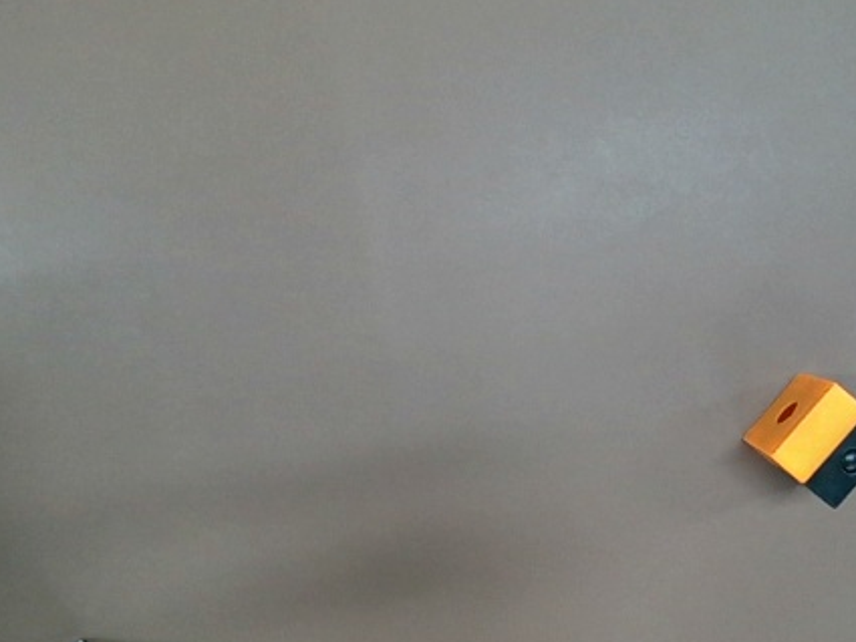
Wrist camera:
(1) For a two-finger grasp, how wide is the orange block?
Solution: 2.8 inches.
